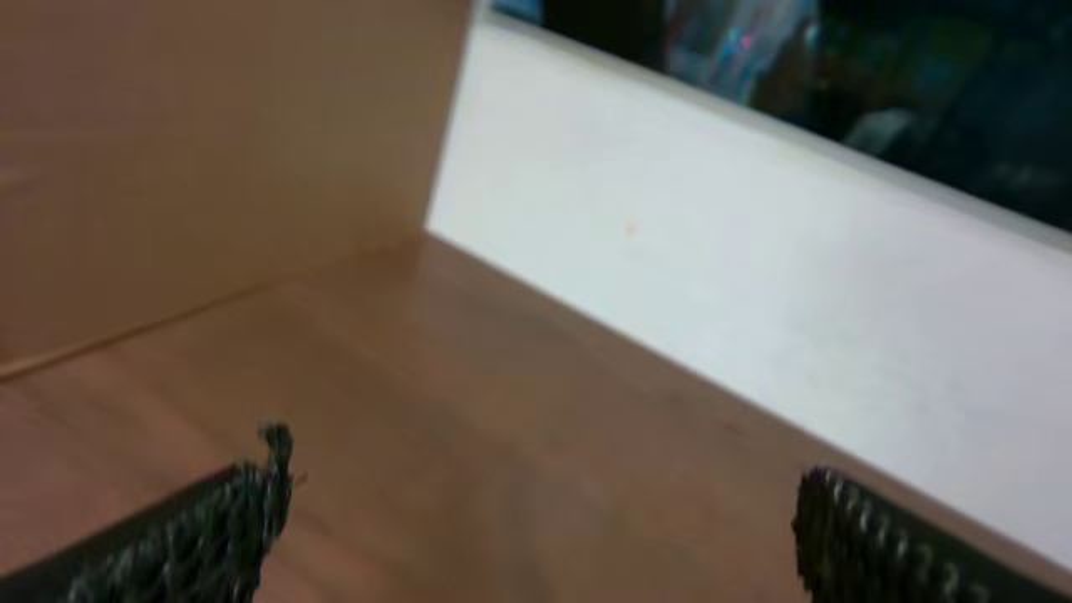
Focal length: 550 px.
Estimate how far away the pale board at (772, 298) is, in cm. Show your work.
True size ≈ 37.5 cm
Opposite edges: (725, 388), (851, 149)
Apparent size = √((851 - 725)² + (388 - 149)²) = 270 px
Depth = focal length · true size / apparent size = 550 · 37.5 / 270 = 76.4 cm
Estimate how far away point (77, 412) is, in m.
0.478
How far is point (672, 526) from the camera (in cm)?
57.0
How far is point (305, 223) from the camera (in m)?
0.715
